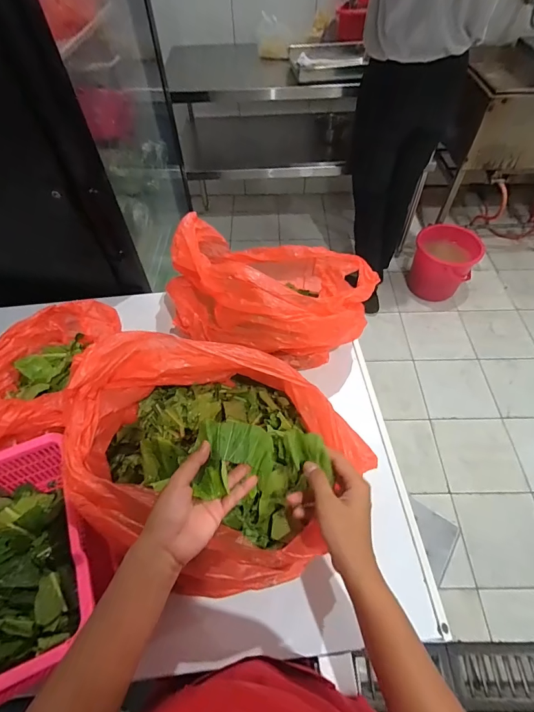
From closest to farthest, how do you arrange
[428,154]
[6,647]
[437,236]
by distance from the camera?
[6,647] < [428,154] < [437,236]

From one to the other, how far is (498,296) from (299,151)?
134.7cm

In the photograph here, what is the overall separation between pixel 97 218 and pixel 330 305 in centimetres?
46.8

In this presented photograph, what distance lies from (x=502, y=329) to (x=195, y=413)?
5.929ft

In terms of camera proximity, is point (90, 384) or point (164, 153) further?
point (164, 153)

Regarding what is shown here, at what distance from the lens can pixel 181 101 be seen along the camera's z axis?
1.944 meters

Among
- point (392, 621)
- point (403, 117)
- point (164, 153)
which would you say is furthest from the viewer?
point (403, 117)

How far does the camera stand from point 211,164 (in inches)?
84.28

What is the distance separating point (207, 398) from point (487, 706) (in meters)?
1.293

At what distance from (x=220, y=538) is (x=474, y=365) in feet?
5.522

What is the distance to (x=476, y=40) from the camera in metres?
1.186

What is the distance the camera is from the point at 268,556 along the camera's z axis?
43.8 centimetres

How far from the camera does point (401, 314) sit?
1908 mm

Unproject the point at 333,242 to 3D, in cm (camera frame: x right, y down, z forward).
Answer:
(42.9, -72.8, 235.4)

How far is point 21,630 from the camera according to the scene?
0.442 m

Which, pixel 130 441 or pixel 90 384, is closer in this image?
pixel 90 384

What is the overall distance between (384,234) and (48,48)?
1470 millimetres

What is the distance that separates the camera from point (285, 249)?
2.447ft

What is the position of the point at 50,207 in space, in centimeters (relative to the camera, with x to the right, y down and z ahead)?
(-58.5, -40.1, 99.2)

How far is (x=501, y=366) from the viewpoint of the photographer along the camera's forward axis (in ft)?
5.663

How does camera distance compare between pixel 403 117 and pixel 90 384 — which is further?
pixel 403 117

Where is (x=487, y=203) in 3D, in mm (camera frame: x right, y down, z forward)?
(1446, -997, 2403)

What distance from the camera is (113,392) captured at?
540 mm
